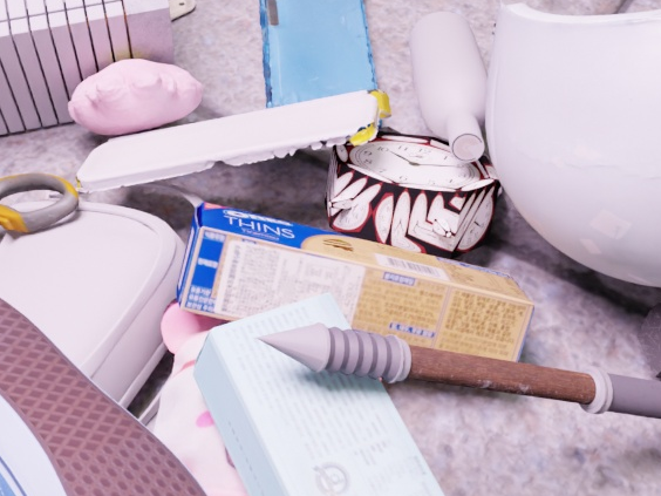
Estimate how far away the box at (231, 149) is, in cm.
74.6
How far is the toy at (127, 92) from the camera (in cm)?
77.6
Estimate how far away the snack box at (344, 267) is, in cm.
65.1
